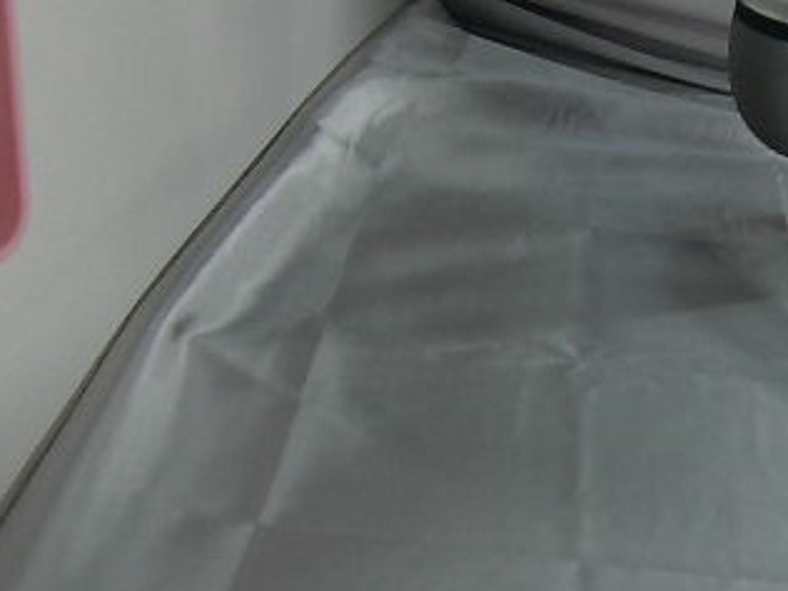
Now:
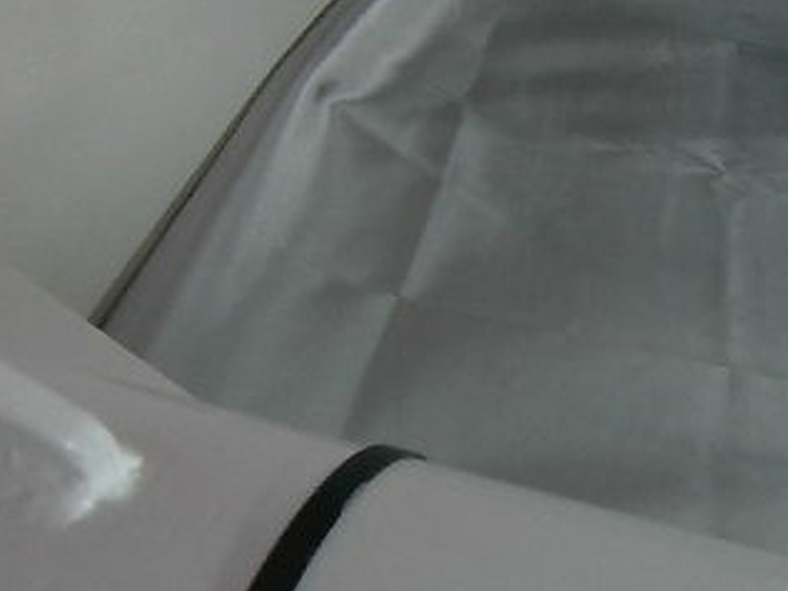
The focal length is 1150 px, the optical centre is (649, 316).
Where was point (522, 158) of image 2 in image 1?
[381, 368]
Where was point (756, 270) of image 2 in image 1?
[607, 458]
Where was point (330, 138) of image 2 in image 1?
[188, 373]
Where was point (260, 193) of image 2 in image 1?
[119, 436]
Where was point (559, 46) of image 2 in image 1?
[419, 250]
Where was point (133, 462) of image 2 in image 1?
out of view
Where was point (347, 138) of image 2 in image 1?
[206, 371]
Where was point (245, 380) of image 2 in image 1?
out of view
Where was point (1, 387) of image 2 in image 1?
out of view
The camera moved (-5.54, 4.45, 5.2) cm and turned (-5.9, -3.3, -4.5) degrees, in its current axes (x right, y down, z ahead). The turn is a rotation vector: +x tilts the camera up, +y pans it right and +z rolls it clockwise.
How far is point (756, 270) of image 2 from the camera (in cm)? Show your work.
In image 1: (607, 458)
Lens distortion: small
Without the rotation = (607, 458) rotated by (5.9, 3.3, 4.5) degrees = (667, 338)
Parallax in x = 667 - 756 = -89 px
Pixels from centre = 667 - 649 = 18 px
Depth = (focal length * move right - pixels from centre * move ahead) / parallax = (1150 * (-5.54) - 18 * 5.2) / (-89) = (-6371 - 93.6) / (-89) = -6464.6 / (-89) = 72.6 cm
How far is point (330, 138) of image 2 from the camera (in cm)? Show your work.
In image 1: (188, 373)
Lens distortion: small
Without the rotation = (188, 373) rotated by (5.9, 3.3, 4.5) degrees = (264, 222)
Parallax in y = 222 - 138 = 84 px
Pixels from centre = 222 - 316 = -94 px
Depth = (focal length * move down - pixels from centre * move ahead) / parallax = (1150 * 4.45 - (-94) * 5.2) / 84 = (5117.5 - (-488.8)) / 84 = 5606.3 / 84 = 66.7 cm
